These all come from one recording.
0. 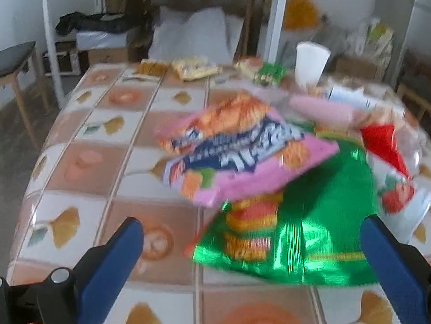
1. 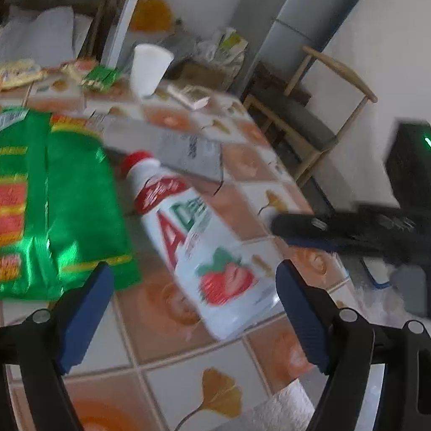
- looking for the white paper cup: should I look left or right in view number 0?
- right
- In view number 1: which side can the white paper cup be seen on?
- left
